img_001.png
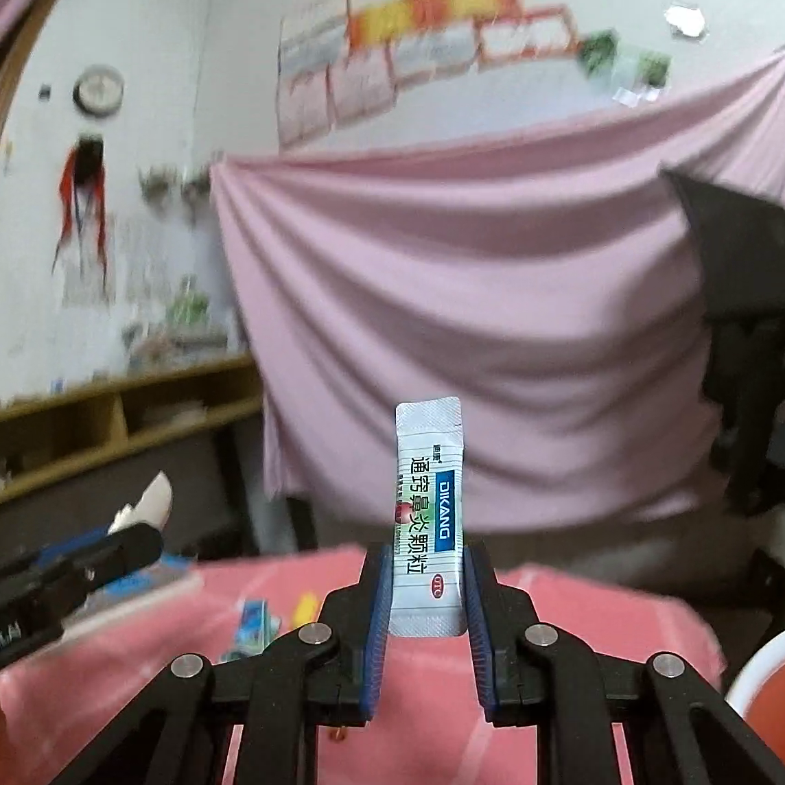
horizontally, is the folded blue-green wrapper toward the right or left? left
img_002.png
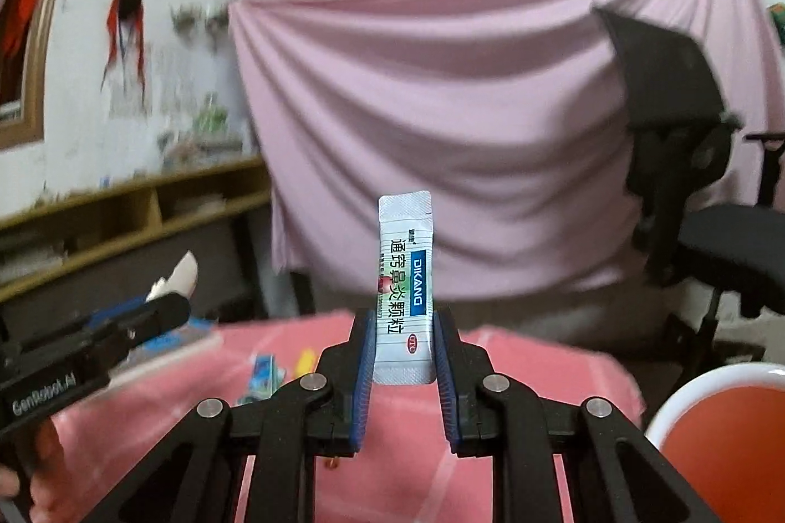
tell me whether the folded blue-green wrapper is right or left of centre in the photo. left
